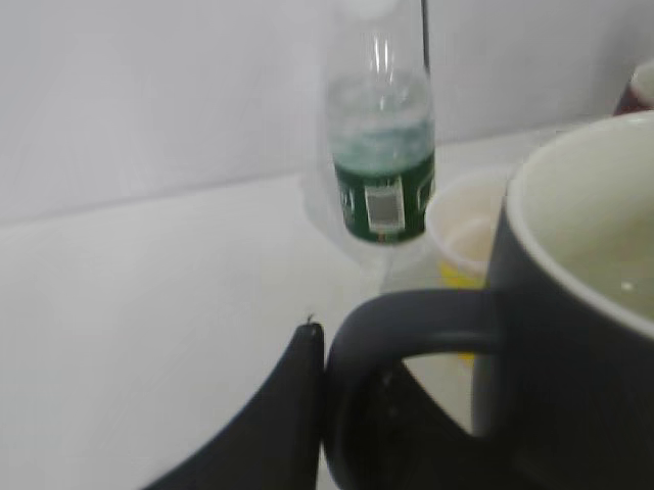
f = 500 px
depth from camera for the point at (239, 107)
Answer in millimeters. approx. 376 millimeters
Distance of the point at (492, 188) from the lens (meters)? approx. 0.243 meters
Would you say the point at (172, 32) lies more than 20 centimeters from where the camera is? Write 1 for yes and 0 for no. 1
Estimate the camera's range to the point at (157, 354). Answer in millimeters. approx. 289 millimeters
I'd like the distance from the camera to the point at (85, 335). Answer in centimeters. approx. 30.9 centimeters
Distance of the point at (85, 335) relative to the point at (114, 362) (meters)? approx. 0.035 meters
